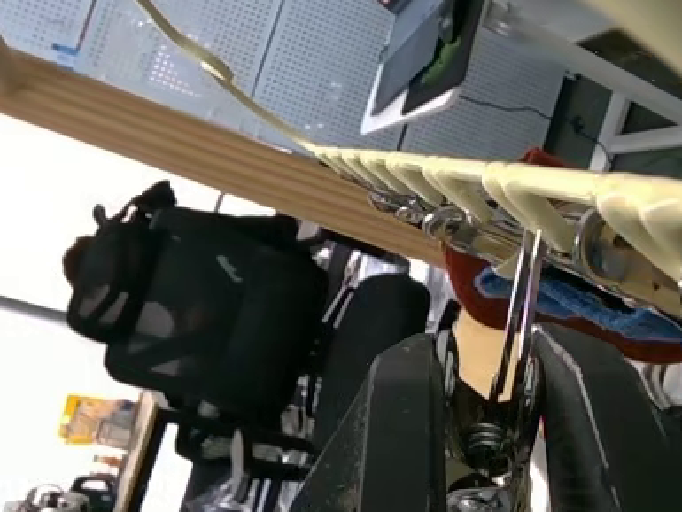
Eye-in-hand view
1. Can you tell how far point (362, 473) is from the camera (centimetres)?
About 6.7 centimetres.
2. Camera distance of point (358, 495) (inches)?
About 2.6 inches.
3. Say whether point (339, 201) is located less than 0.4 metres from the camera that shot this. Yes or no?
No.
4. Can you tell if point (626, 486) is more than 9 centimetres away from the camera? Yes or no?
No.
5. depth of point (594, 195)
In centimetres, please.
About 7.9 centimetres.
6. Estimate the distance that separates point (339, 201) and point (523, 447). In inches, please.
About 16.6 inches.
